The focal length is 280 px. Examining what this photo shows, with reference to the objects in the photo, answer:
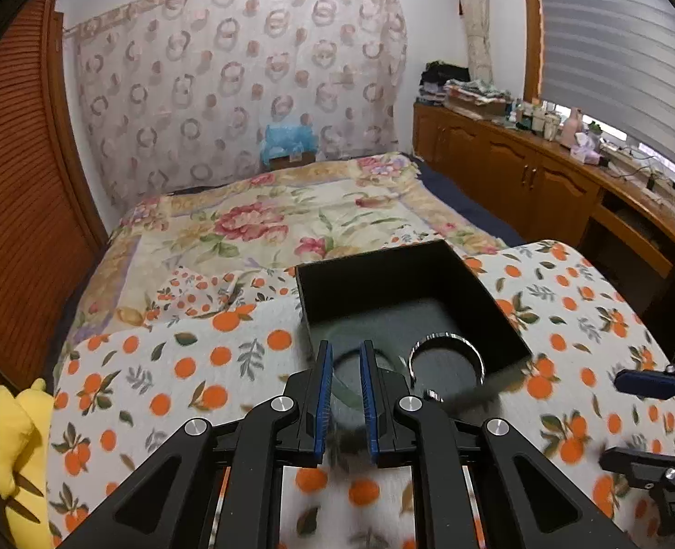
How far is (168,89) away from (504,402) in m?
2.079

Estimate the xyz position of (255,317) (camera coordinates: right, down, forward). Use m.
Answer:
(-0.075, 0.038, 0.247)

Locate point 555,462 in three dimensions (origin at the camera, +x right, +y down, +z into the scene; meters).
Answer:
(0.157, 0.137, 0.124)

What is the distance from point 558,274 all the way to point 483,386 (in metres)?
0.243

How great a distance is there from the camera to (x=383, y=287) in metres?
0.237

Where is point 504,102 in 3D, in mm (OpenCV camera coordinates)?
(999, -1050, 1263)

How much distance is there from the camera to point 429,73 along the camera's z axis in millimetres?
1614

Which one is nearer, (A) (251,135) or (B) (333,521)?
(B) (333,521)

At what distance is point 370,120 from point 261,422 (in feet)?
6.907

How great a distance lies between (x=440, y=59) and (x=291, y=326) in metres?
2.327

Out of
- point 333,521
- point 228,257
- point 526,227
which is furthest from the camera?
point 526,227

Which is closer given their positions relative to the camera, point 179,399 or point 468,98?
point 179,399

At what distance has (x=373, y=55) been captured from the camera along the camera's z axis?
4.959 feet

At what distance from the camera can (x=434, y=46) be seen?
153.0cm

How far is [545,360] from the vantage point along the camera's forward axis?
19.2cm

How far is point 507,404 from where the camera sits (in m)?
0.170

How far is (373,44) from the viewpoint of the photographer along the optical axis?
1.458 m

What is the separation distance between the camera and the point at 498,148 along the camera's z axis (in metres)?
1.263

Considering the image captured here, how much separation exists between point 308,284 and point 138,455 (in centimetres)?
20.0

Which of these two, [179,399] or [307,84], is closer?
[179,399]

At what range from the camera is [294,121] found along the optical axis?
1.732 metres

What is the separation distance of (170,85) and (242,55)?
50.2 cm

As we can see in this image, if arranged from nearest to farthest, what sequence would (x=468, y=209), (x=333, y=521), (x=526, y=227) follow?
(x=333, y=521) < (x=468, y=209) < (x=526, y=227)
